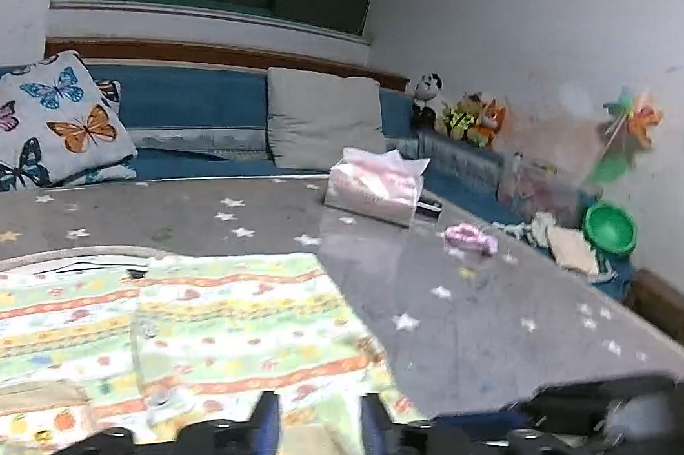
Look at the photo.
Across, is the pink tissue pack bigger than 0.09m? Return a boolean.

true

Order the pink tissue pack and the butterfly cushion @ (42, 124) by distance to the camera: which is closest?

the pink tissue pack

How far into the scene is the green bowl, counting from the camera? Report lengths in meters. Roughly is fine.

1.8m

